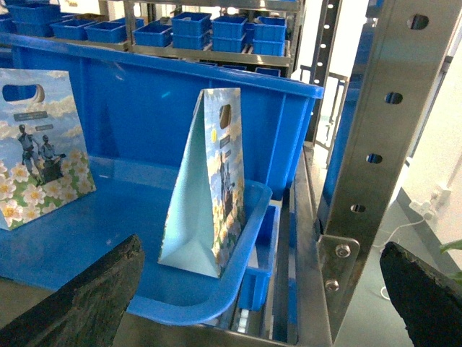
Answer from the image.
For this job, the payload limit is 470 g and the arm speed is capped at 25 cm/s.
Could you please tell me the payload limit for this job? 470 g
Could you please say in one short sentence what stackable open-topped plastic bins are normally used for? They are used for storing and sorting items.
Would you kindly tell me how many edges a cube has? 12 edges
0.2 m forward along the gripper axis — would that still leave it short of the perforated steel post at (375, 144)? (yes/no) no
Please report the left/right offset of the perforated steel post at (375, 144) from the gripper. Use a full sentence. The arm's lateral step to align the jaws with the perforated steel post at (375, 144) is 0.099 m right.
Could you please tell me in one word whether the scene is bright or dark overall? Bright
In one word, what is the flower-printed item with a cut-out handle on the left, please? Bag
